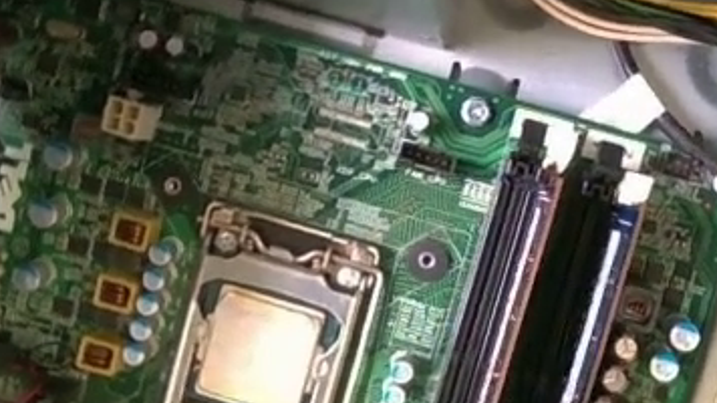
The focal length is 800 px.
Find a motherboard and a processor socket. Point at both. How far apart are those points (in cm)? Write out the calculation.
Motherboard: at (226, 252), depth ≈ 22.3 cm
Processor socket: at (284, 293), depth ≈ 22.0 cm
Gap in the image plane ≈ 2.0 cm
Depth gap = 22.3 - 22.0 = 0.3 cm
Straight-line distance = √(gap in the image plane² + depth gap²) = √(2.0² + 0.3²) = 2.0 cm
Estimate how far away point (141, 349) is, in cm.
22.1
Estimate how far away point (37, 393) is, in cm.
22.9
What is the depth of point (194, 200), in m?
0.225
